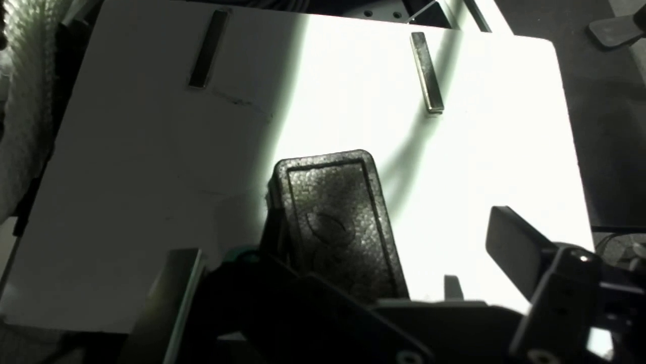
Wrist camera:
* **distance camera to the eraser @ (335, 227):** 176 millimeters
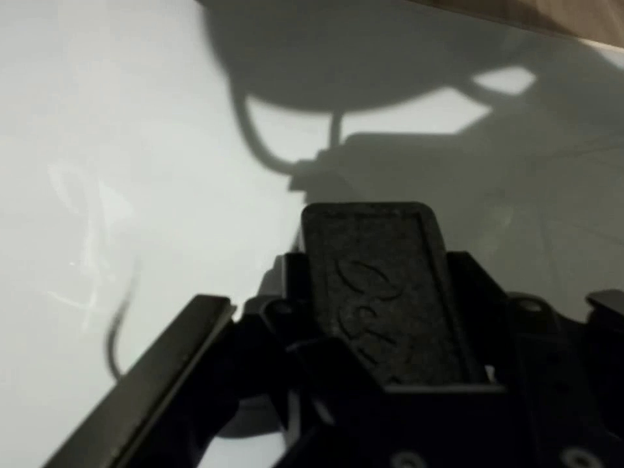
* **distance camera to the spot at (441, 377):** 137 millimeters
